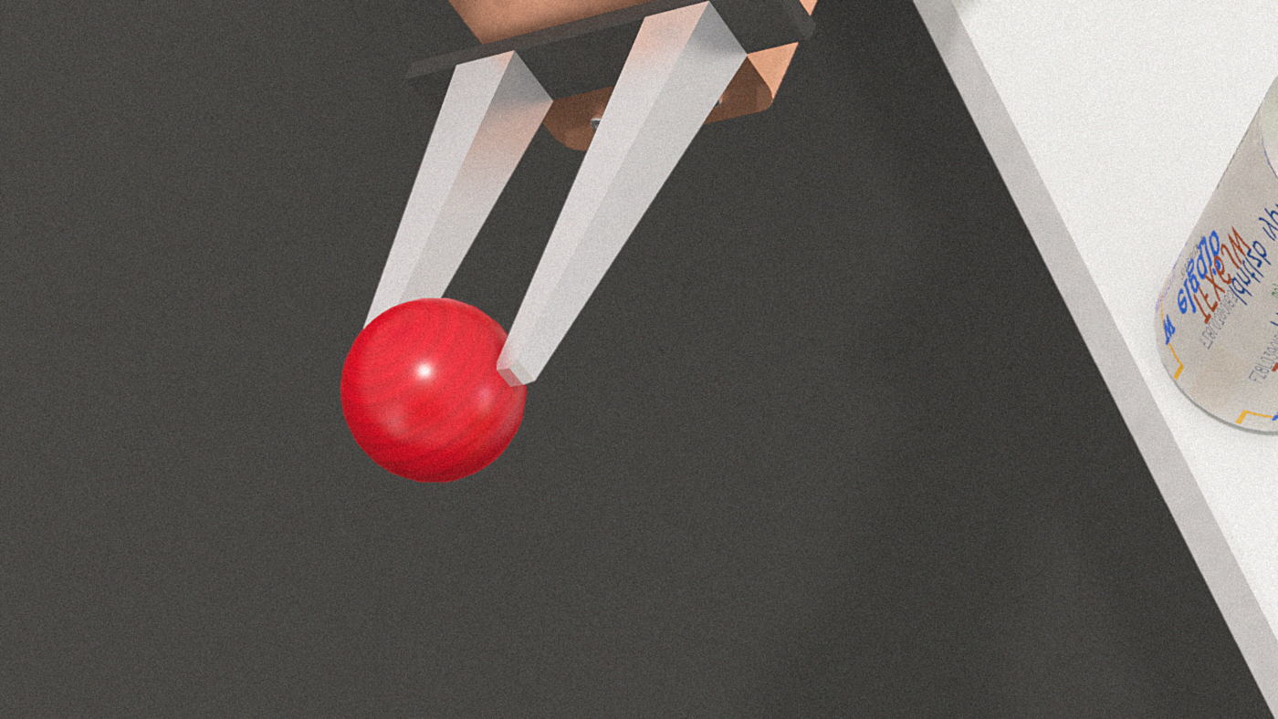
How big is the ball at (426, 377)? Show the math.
True size ≈ 3.9 cm
Endpoints: (401, 304), (462, 477)
Apparent size = √((462 − 401)² + (477 − 304)²) = 183 px
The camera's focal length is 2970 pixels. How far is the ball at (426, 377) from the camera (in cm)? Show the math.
Depth = focal length × true size / apparent size = 2970 × 3.9 / 183 = 63.3 cm
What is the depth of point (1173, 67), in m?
0.963
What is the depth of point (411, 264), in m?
0.671
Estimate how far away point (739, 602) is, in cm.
151.8
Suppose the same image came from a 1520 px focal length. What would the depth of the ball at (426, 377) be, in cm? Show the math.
Depth = focal length × true size / apparent size = 1520 × 3.9 / 183 = 32.4 cm
